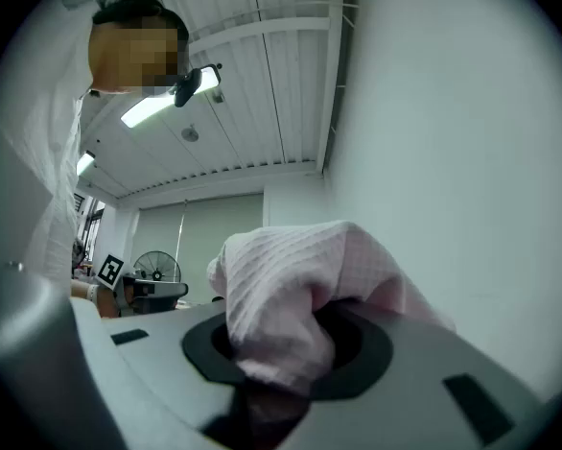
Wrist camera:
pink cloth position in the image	(285, 293)
